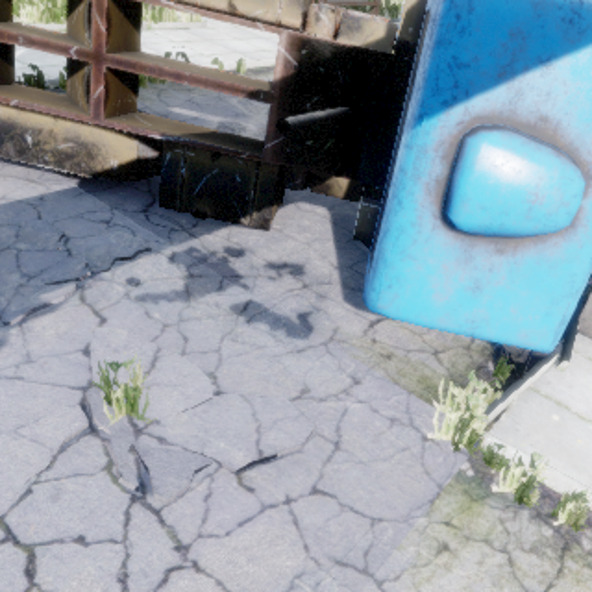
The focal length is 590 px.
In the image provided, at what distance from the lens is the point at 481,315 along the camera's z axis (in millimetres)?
4949

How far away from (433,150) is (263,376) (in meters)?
2.38

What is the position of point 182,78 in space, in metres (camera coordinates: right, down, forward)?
(-1.19, -2.34, 6.68)

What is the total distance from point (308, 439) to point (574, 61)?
3412mm

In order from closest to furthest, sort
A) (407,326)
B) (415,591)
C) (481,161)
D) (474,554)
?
1. (415,591)
2. (474,554)
3. (481,161)
4. (407,326)

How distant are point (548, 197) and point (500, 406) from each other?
1920 millimetres

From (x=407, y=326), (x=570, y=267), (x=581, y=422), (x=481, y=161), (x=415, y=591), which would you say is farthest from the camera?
(x=407, y=326)

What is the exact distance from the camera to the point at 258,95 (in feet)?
21.7

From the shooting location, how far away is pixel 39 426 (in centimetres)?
443

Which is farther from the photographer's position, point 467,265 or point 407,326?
point 407,326

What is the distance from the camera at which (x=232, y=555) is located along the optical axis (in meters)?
3.79

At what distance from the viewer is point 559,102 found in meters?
4.23

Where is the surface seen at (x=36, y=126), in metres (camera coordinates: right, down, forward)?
(-2.99, -1.97, 7.40)

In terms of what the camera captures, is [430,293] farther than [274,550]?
Yes

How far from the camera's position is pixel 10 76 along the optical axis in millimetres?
7851

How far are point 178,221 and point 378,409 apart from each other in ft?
11.8

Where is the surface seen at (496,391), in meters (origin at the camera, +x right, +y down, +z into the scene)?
(1.93, 0.91, 5.44)

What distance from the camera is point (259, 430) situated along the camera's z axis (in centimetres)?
461

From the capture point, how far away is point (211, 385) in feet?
16.4

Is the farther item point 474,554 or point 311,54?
point 311,54

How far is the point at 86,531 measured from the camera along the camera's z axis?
3.84 metres

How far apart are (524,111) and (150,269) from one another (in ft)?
13.0

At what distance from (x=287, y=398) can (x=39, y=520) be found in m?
2.00
